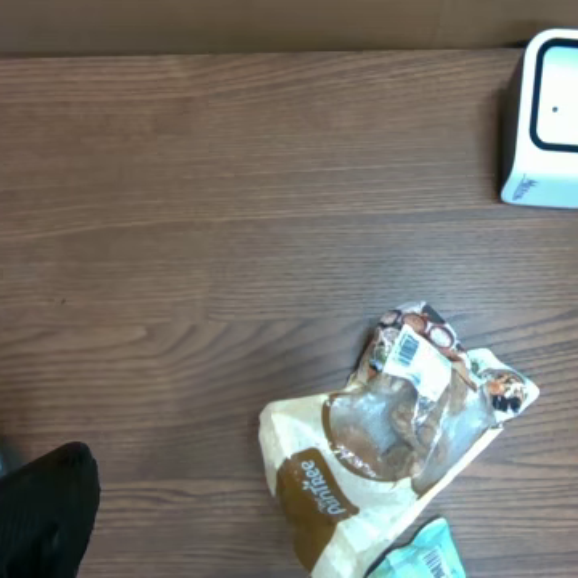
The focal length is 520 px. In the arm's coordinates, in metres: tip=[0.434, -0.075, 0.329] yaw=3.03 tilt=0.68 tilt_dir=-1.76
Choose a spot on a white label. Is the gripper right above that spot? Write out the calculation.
White label: at (415, 363)
Where the gripper would land: (338, 427)
Offset right in the image ≈ 0.058 m
Offset up in the image ≈ 0.048 m
Image right, in the arm's axes = (cos(yaw), sin(yaw)) = (cos(3.03), sin(3.03)) = (-0.994, 0.111)
Image up, in the arm's axes = (-sin(yaw), cos(yaw)) = (-0.111, -0.994)
Move = offset right * image right + offset up * image up = 0.058 * (-0.994, 0.111) + 0.048 * (-0.111, -0.994) = (-0.063, -0.041) m
Goal = tip + move = (0.434, -0.075) + (-0.063, -0.041) = (0.371, -0.116) m
Distance to move = sqrt((-0.063)^2 + (-0.041)^2) = 0.075 m
Lined up (within 0.02 m)? 0.075 >= 0.02, so no
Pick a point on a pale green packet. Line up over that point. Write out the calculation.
Pale green packet: at (432, 551)
Where the gripper would land: (338, 427)
Offset right in the image ≈ 0.072 m
Offset up in the image ≈ -0.091 m
Image right, in the arm's axes = (cos(yaw), sin(yaw)) = (cos(3.03), sin(3.03)) = (-0.994, 0.111)
Image up, in the arm's axes = (-sin(yaw), cos(yaw)) = (-0.111, -0.994)
Move = offset right * image right + offset up * image up = 0.072 * (-0.994, 0.111) + (-0.091) * (-0.111, -0.994) = (-0.061, 0.098) m
Goal = tip + move = (0.434, -0.075) + (-0.061, 0.098) = (0.373, 0.023) m
Distance to move = sqrt((-0.061)^2 + 0.098^2) = 0.115 m
Lined up before the move (within 0.02 m)? 0.115 >= 0.02, so no
